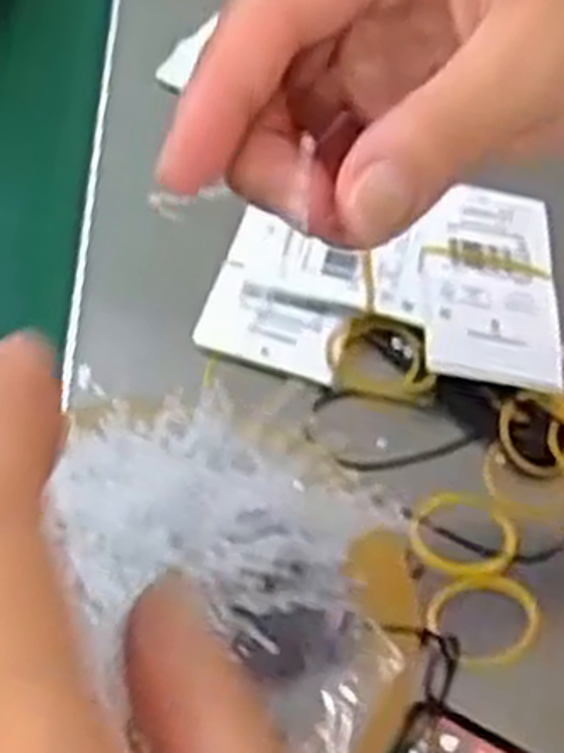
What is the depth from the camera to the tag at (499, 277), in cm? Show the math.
Opposite edges: (485, 188), (495, 385)
True size parallel to the image plane ≈ 6.7 cm
Size in pixels = √((495 − 485)² + (385 − 188)²) = 197 px
Focal length ≈ 1270 px
Distance = focal length × true size ÷ size in pixels = 1270 × 6.7 ÷ 197 = 43.2 cm
